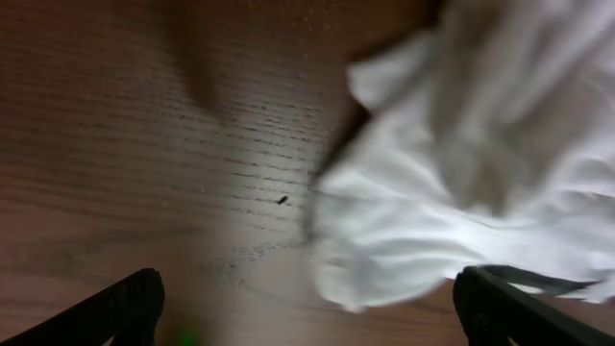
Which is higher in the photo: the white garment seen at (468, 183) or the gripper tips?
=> the white garment seen at (468, 183)
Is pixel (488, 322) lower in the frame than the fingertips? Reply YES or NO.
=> YES
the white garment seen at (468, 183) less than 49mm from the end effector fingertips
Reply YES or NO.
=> NO
